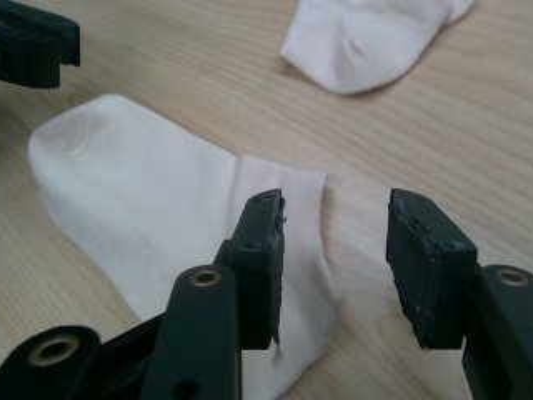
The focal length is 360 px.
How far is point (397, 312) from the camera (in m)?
0.123
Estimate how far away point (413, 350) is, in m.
0.116
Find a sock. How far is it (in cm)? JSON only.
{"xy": [147, 190], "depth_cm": 17.2}
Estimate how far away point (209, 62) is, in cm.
21.4
